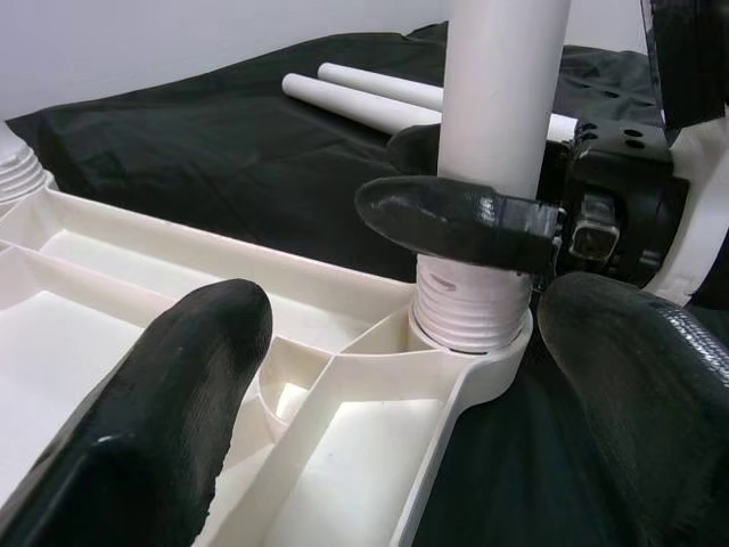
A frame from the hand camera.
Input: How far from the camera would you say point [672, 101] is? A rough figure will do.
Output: 12 cm.
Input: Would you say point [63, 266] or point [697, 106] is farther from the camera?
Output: Point [63, 266].
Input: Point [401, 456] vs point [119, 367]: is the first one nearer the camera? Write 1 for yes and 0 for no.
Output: 0
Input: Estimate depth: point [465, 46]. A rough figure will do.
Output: 14 cm.
